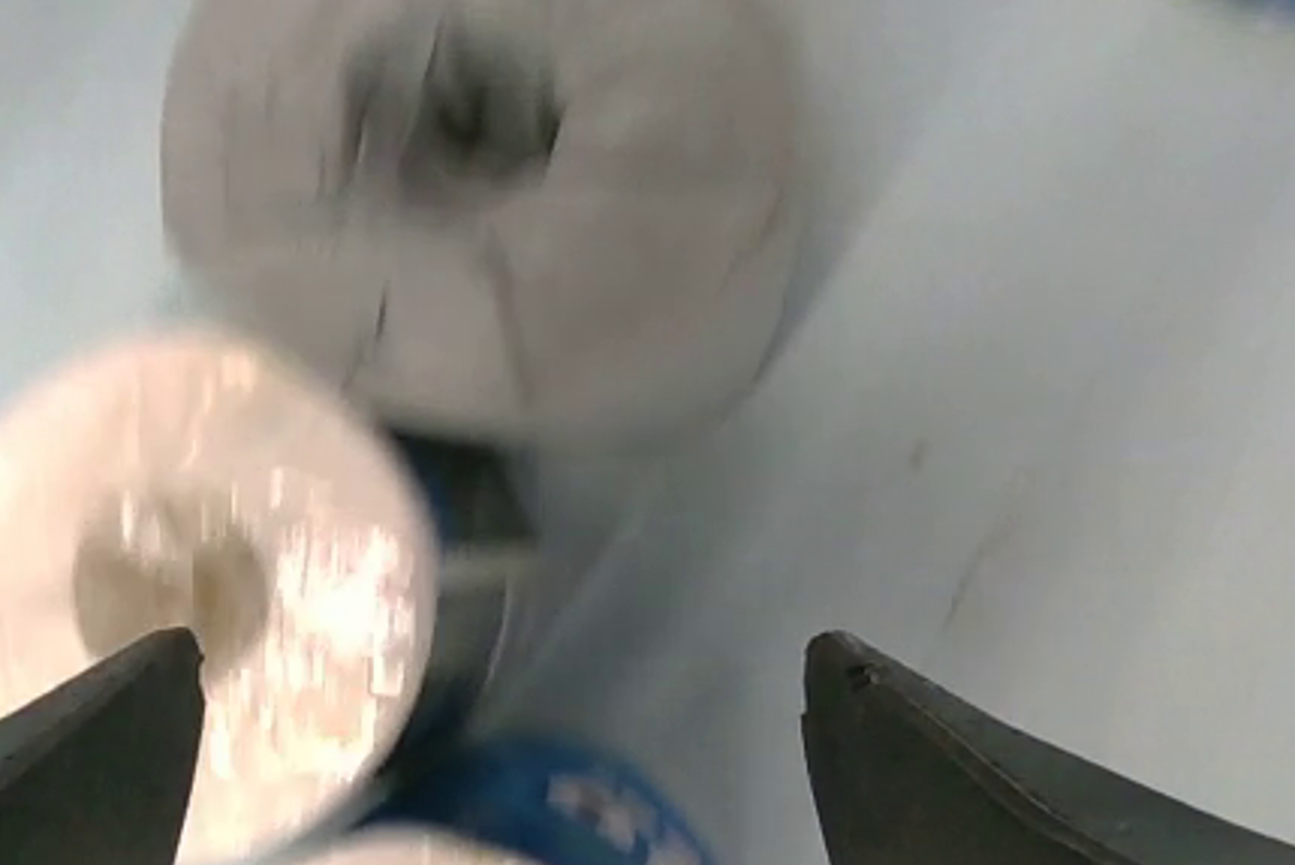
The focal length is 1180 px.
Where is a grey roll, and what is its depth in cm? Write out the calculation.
Location: (483, 158)
Endpoints: (164, 141), (796, 141)
Size in the image = 796 - 164 = 632 px
True size ~ 10.7 cm
Depth = focal length * true size / size in the image = 1180 * 10.7 / 632 = 20.0 cm
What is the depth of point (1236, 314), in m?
0.268
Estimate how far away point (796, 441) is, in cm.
29.0
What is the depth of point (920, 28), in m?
0.286
